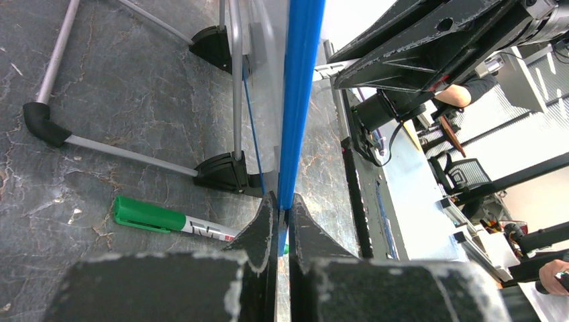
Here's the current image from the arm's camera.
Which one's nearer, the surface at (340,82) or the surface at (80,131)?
surface at (80,131)
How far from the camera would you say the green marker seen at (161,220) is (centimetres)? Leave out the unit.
17.4
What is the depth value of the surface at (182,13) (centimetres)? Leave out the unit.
30.9
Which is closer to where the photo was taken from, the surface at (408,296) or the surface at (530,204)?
surface at (408,296)
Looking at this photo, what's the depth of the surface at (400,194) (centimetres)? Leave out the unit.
60.1
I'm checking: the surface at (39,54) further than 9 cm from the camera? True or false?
True
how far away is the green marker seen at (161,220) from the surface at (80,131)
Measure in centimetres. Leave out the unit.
7.1
